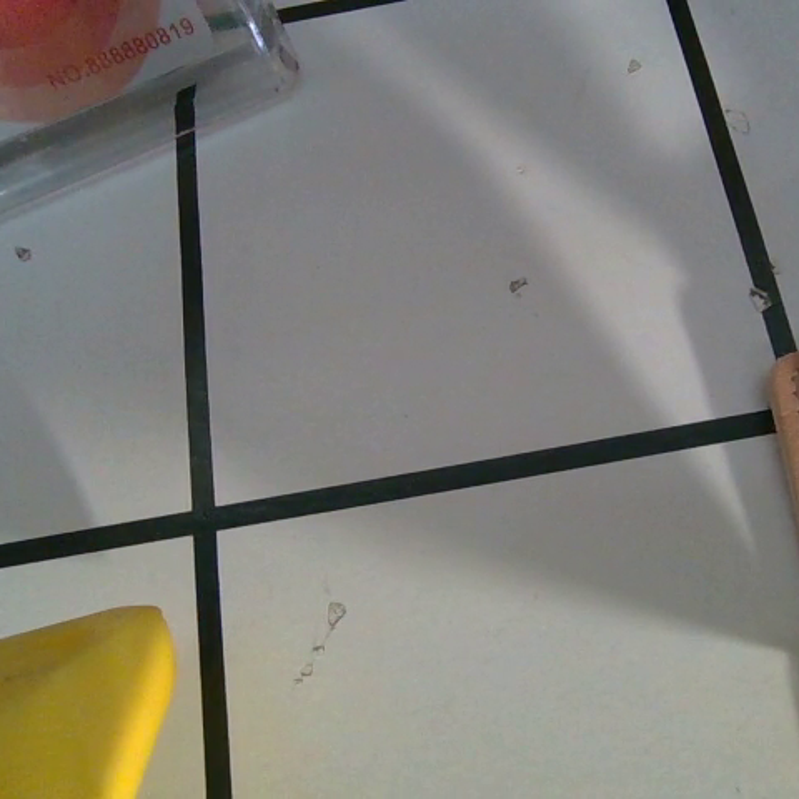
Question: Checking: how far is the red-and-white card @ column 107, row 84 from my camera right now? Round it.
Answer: Somewhere near 5 inches.

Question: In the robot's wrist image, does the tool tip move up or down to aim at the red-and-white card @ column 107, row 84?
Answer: Up, toward the red-and-white card @ column 107, row 84.

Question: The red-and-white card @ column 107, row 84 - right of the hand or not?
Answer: nope

